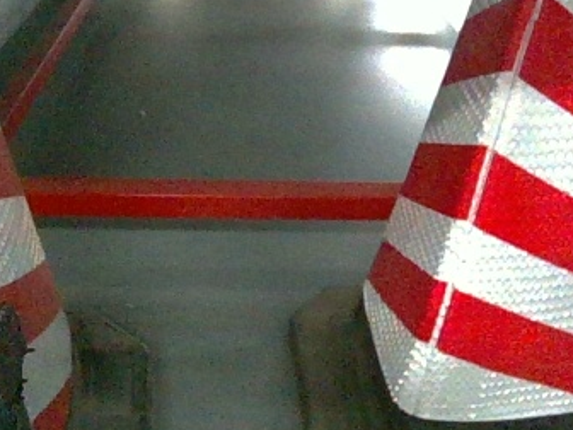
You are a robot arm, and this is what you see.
[request] For this image, is the spot at (536, 203) less than 30 centimetres away from the camera?
[a] Yes [b] No
[reply] b
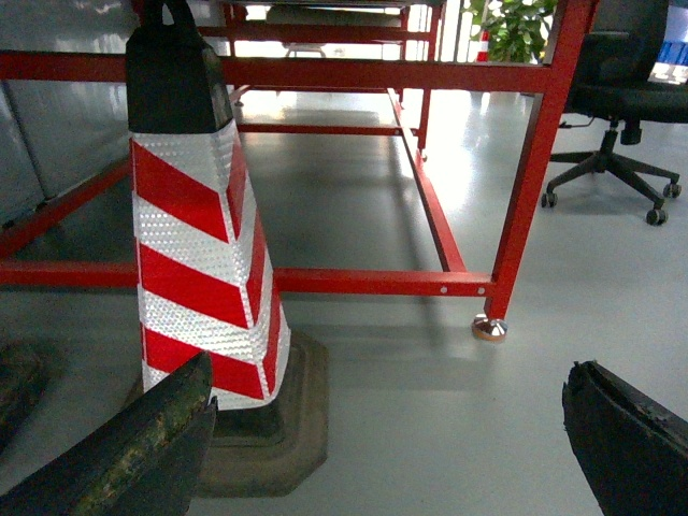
[request] For this image, is the spot at (260, 368) less than 30 centimetres away from the camera?
[a] Yes [b] No
[reply] b
